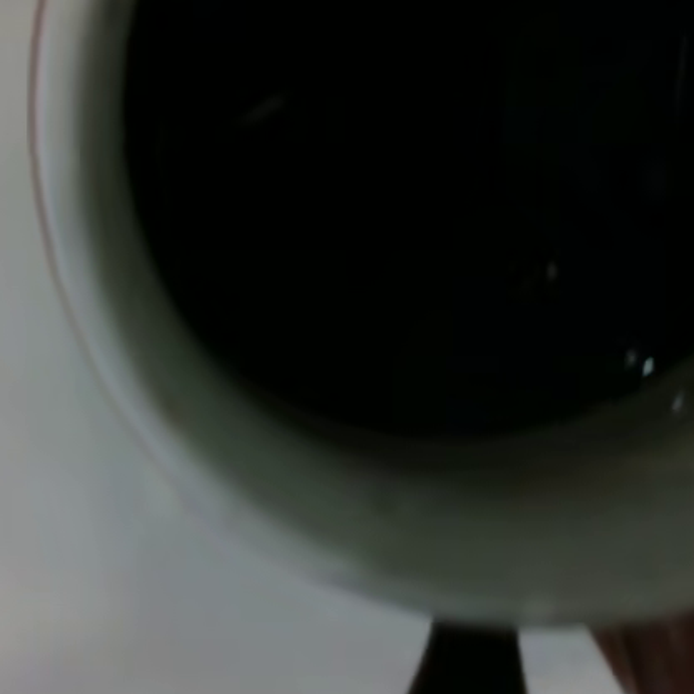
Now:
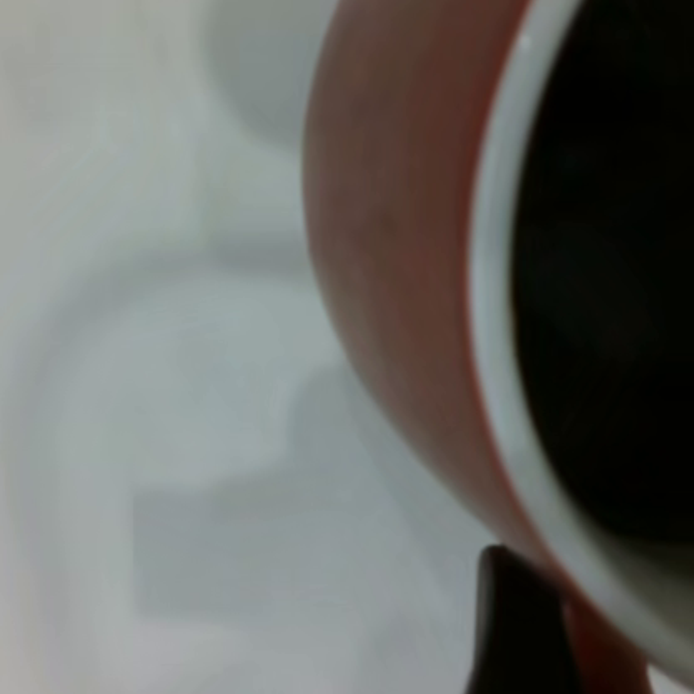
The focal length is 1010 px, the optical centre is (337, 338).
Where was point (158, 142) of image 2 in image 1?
out of view
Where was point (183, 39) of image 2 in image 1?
out of view
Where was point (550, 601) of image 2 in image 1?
on the gripper
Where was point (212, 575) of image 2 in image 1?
out of view
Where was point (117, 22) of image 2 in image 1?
out of view
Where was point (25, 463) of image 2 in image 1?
out of view
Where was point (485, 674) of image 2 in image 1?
on the gripper
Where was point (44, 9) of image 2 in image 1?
out of view
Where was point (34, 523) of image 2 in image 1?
out of view
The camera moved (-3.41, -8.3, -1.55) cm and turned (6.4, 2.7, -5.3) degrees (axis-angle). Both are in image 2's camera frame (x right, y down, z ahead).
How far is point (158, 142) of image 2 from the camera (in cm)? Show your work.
In image 1: out of view, so can't triangulate
Depth ≈ 15.5 cm
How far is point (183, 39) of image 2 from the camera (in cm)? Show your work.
In image 1: out of view, so can't triangulate
Depth ≈ 15.2 cm
